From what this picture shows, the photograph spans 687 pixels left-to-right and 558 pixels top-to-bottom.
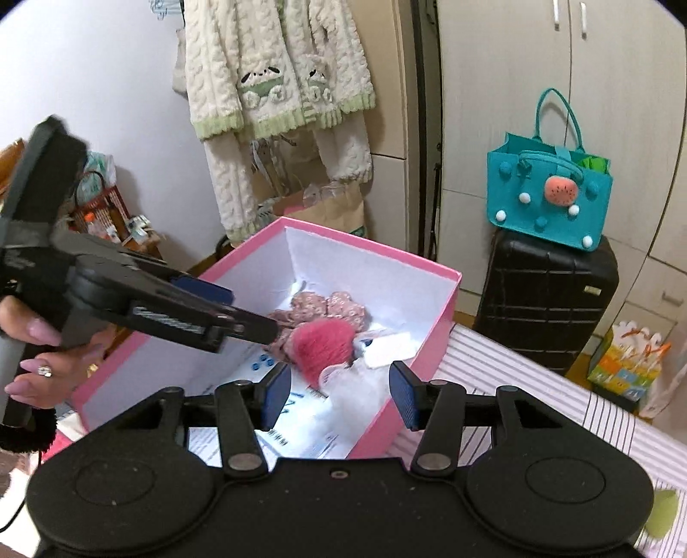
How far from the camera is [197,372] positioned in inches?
11.83

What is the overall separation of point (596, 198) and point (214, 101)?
86.6 cm

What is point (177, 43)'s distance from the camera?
841 millimetres

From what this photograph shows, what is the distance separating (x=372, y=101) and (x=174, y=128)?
0.812 metres

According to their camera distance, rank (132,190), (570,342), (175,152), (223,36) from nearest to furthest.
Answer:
(223,36) → (570,342) → (132,190) → (175,152)

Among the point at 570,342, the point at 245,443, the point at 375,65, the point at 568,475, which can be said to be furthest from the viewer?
the point at 375,65

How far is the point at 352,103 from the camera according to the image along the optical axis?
806mm

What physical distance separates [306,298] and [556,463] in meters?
0.301

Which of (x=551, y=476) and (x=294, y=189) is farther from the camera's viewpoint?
(x=294, y=189)

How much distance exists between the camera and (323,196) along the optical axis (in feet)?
3.285

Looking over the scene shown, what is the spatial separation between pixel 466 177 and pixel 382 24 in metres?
0.550

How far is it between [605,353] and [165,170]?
175.7 cm

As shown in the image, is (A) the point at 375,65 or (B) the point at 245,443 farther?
(A) the point at 375,65

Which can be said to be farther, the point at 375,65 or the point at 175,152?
the point at 175,152

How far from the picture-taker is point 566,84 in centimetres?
48.5

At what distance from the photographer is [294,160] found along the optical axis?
4.016ft

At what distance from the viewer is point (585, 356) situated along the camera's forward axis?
0.917 m

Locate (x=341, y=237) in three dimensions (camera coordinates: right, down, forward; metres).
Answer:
(0.002, -0.055, 0.300)

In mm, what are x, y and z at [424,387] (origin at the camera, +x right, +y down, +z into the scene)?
(31, 33, 109)

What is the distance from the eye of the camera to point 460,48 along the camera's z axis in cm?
57.8

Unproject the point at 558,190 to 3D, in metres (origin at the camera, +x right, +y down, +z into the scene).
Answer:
(0.439, -0.211, 0.505)

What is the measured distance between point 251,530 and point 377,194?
1.228 metres

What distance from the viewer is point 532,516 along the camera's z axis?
38mm
